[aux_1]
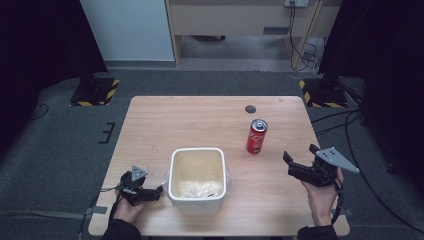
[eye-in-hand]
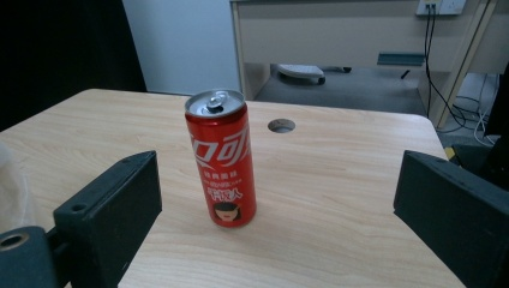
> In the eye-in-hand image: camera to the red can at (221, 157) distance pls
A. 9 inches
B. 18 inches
A.
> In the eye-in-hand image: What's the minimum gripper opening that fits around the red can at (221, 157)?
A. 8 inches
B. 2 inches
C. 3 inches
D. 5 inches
B.
